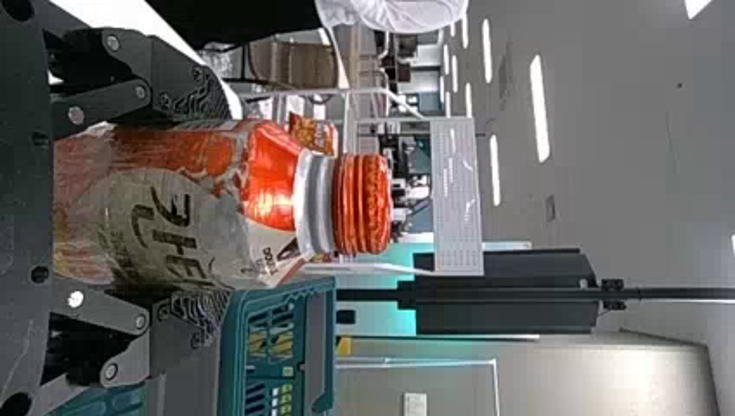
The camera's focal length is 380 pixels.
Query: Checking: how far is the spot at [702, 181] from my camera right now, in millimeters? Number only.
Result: 2008
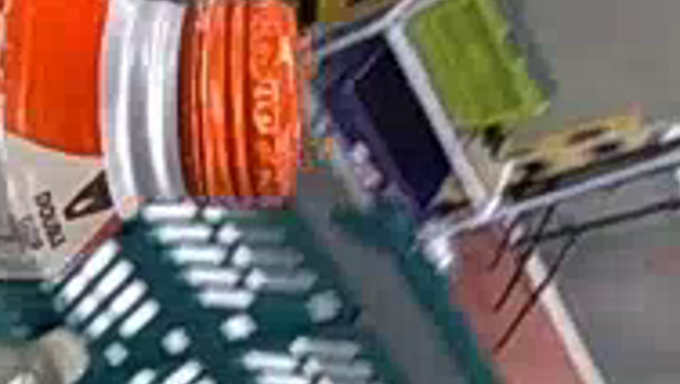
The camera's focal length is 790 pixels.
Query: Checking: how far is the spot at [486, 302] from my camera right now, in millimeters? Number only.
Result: 2705
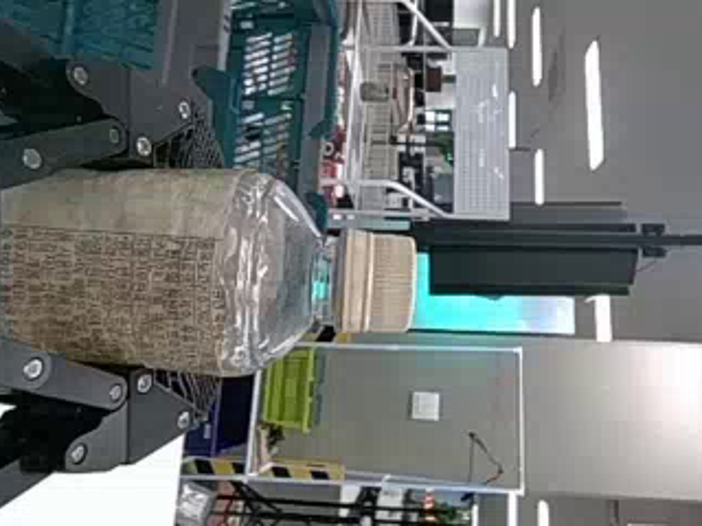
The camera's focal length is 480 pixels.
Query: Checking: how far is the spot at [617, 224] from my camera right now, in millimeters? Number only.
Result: 1541
